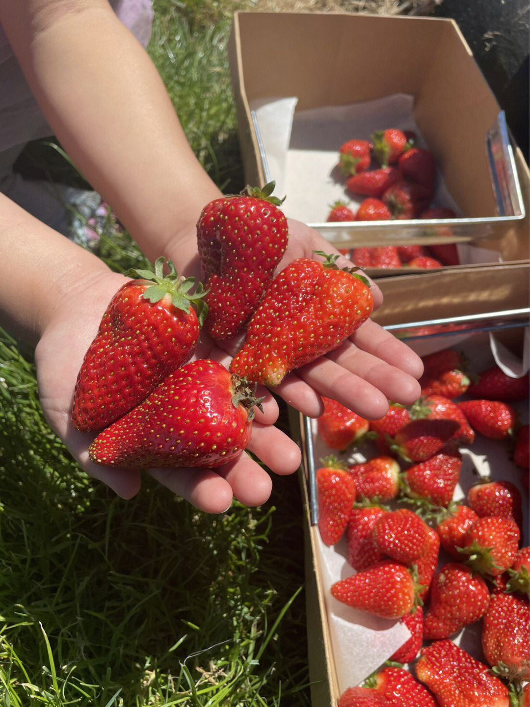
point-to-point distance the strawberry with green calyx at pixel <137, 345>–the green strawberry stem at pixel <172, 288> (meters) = 0.025
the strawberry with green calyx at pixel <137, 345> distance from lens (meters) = 0.304
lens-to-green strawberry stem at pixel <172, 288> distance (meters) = 0.309
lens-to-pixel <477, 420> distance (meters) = 0.442
